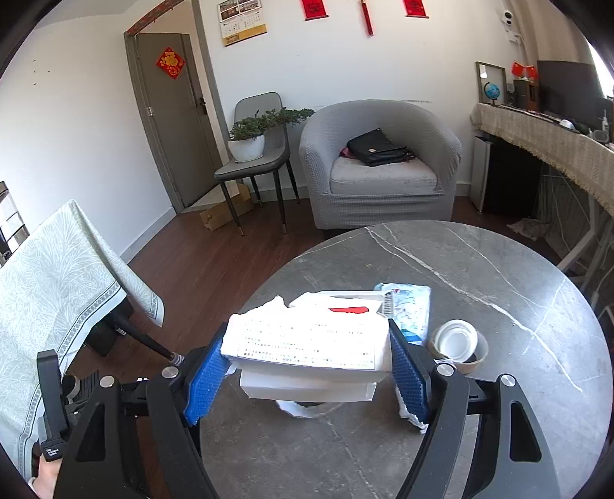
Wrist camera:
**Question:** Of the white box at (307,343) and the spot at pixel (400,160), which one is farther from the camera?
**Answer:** The spot at pixel (400,160)

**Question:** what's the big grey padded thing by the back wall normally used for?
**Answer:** sitting on

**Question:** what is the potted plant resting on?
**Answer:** a grey chair

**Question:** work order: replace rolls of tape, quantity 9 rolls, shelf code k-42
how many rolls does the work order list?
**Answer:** 9 rolls

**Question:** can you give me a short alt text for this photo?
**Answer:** a two-fingered gripper with blue pads holds a white box over a round grey marble-look table in a living room.

